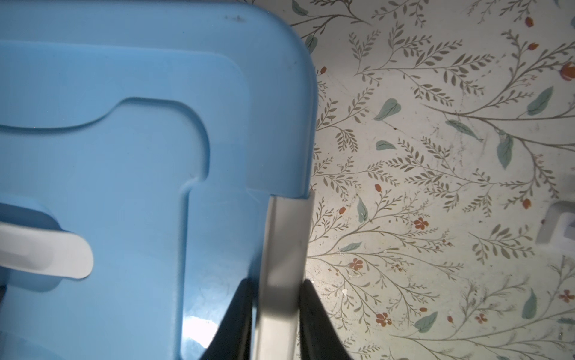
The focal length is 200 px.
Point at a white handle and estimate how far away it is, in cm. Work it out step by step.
Position in the image: (42, 251)
Opposite edges: (42, 274), (48, 229)
Size in pixels = √((48 − 42)² + (274 − 229)²) = 45 px
Physical size ≈ 2.5 cm
Depth = focal length × physical size / size in pixels = 200 × 2.5 / 45 = 11.1 cm
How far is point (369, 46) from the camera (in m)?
0.235
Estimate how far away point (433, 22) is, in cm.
22.2
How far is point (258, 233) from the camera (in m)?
0.091
